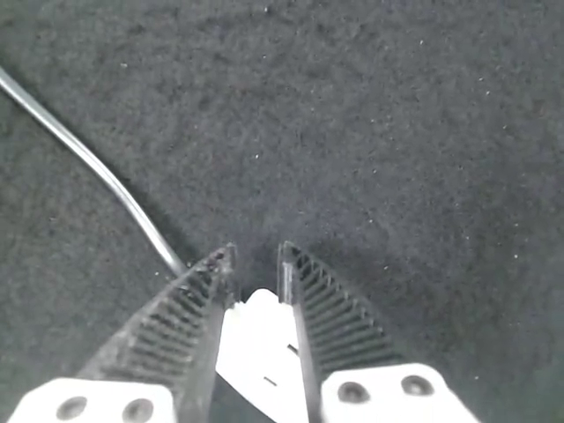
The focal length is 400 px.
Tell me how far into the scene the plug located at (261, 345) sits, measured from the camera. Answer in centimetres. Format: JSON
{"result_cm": 12.8}
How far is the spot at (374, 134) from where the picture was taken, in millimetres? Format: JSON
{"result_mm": 146}
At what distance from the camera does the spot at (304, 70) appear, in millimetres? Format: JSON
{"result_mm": 143}
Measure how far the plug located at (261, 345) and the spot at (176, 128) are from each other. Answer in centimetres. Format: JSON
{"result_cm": 7.7}
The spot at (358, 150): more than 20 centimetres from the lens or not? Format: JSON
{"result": false}
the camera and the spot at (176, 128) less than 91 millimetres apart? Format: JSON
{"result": false}
